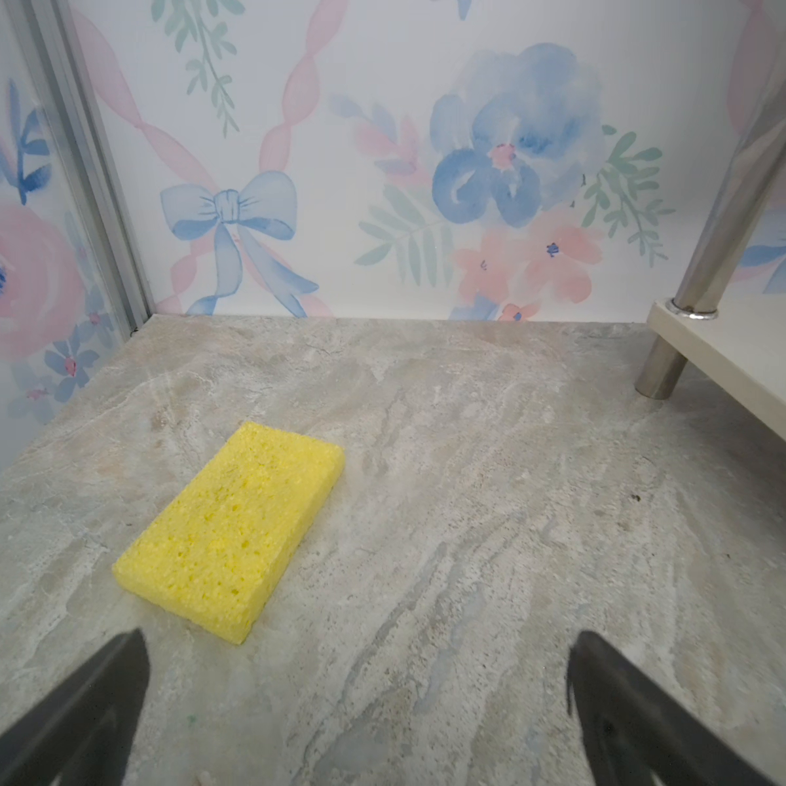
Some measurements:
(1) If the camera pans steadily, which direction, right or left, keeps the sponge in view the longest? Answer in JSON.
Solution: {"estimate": "left"}
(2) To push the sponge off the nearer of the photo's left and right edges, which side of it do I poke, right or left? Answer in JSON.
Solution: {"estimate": "right"}
